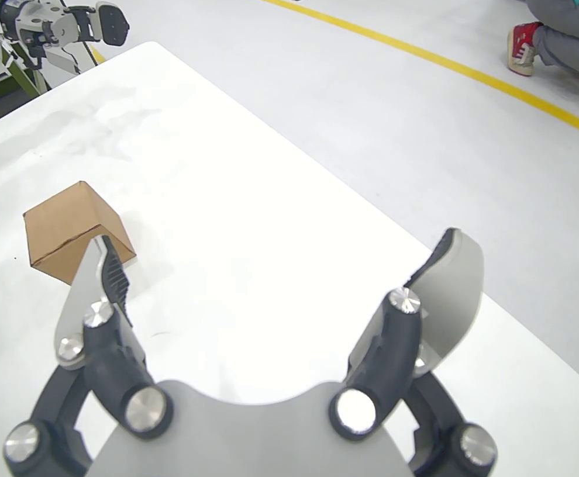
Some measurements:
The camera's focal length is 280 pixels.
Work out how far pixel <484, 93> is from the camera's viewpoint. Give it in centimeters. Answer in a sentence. Pixel <484, 93> is at a depth of 142 cm.
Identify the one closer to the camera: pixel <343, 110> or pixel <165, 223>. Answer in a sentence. In this photo, of pixel <343, 110> and pixel <165, 223>, the one closer to the camera is pixel <165, 223>.
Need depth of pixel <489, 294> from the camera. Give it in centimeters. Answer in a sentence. From where the picture was taken, pixel <489, 294> is about 93 cm away.
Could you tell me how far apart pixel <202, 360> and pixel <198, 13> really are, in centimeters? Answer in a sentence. As the crow flies, pixel <202, 360> to pixel <198, 13> is 265 cm.
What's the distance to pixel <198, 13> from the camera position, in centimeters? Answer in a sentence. The z-distance from the camera to pixel <198, 13> is 197 cm.
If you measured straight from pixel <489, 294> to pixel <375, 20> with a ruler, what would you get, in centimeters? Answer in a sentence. The Euclidean distance from pixel <489, 294> to pixel <375, 20> measures 197 cm.
